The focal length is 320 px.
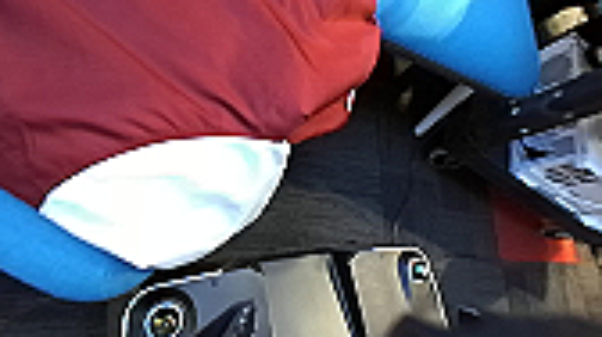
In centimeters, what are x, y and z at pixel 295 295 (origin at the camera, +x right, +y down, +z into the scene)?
(-0.2, 23.7, 64.3)

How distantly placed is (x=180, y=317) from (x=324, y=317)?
0.290 meters

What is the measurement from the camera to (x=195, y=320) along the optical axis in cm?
51.2

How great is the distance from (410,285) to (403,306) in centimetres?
5.8

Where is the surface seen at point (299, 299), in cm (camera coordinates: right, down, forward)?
(0.5, 24.5, 64.4)

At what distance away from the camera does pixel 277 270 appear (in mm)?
652

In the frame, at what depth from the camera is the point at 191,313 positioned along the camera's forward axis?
513 mm

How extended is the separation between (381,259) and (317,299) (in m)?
0.177

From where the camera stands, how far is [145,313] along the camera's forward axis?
48.1 cm

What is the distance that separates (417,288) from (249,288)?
0.405m

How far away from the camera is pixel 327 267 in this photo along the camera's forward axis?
27.89 inches

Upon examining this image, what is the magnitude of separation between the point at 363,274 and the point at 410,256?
5.56 inches

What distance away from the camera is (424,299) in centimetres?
73.7

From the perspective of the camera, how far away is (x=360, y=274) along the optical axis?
0.688 metres

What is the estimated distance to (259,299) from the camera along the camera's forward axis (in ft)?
1.858

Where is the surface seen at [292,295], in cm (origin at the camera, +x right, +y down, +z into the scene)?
(-0.9, 23.6, 64.0)

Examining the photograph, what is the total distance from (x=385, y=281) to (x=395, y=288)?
31 millimetres

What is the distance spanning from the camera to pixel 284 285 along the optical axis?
0.645 meters
